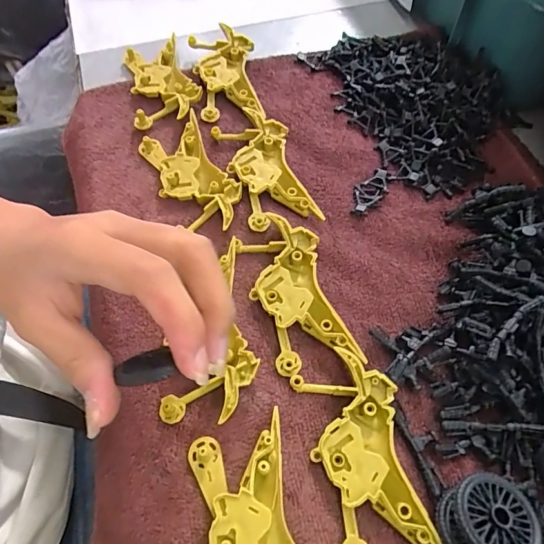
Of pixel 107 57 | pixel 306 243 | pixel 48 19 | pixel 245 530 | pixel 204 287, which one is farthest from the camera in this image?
pixel 48 19

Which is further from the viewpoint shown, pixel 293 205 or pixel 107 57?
pixel 107 57

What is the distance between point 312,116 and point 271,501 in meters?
0.269

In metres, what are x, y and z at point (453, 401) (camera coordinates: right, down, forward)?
(0.098, 0.070, 0.226)

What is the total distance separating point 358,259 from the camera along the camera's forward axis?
267mm

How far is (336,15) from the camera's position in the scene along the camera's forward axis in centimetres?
41.3

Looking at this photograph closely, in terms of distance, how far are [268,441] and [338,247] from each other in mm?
126

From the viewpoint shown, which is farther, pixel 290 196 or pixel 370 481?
pixel 290 196

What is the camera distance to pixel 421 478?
0.212m

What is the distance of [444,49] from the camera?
337 mm

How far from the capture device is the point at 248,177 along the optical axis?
0.294 metres

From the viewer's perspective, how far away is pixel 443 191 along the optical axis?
295 mm

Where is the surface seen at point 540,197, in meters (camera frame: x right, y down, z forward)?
(0.172, -0.048, 0.267)

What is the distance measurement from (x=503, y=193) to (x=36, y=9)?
85.6 cm

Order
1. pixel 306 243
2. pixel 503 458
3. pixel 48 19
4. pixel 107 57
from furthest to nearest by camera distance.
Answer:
pixel 48 19
pixel 107 57
pixel 306 243
pixel 503 458

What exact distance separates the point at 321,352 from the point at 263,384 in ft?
0.126

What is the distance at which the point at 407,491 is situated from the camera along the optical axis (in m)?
0.202

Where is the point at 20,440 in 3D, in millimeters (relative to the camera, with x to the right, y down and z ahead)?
(-192, 129, 318)

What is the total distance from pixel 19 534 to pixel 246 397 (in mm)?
215

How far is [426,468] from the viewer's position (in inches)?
8.34

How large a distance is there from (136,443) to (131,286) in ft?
0.362

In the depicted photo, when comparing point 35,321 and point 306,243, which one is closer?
point 35,321

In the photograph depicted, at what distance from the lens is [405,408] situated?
8.96 inches
